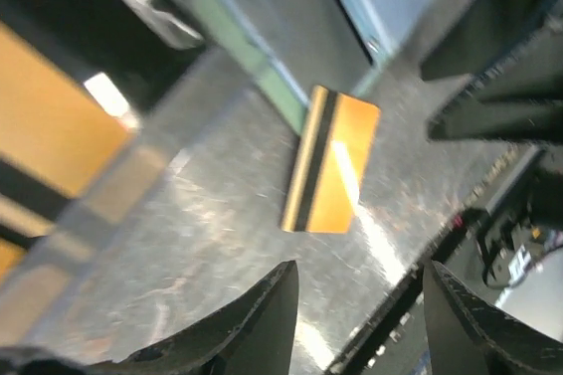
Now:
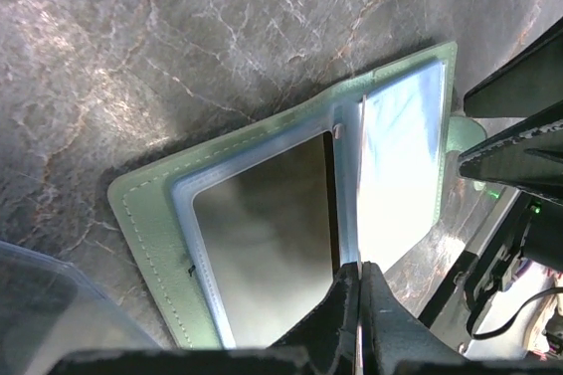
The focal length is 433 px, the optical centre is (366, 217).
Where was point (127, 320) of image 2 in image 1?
[229, 96]
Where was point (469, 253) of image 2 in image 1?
[477, 210]
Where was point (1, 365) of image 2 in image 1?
[172, 78]
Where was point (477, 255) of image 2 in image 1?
[487, 212]
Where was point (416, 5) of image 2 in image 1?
out of view
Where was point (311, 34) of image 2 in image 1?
out of view
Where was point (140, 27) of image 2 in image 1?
out of view
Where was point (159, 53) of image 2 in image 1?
out of view
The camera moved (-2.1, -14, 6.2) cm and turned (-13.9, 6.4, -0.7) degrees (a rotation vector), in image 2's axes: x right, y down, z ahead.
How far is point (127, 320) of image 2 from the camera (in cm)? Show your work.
In image 1: (229, 96)
Lens distortion: small
Corrected for the turn = (229, 96) rotated by (13.9, -6.4, 0.7) degrees = (157, -40)
Shift in y = -40 - 320 = -360 px
Pixels from centre = -40 - 217 = -257 px
Depth = (focal length * move down - pixels from centre * move ahead) / shift = (433 * (-14) - (-257) * 6.2) / (-360) = (-6062 - (-1593.4)) / (-360) = -4468.6 / (-360) = 12.4 cm
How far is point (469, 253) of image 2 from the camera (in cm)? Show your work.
In image 1: (477, 210)
Lens distortion: small
Corrected for the turn = (477, 210) rotated by (13.9, -6.4, 0.7) degrees = (430, 105)
Shift in y = 105 - 253 = -148 px
Pixels from centre = 105 - 217 = -112 px
Depth = (focal length * move down - pixels from centre * move ahead) / shift = (433 * (-14) - (-112) * 6.2) / (-148) = (-6062 - (-694.4)) / (-148) = -5367.6 / (-148) = 36.3 cm
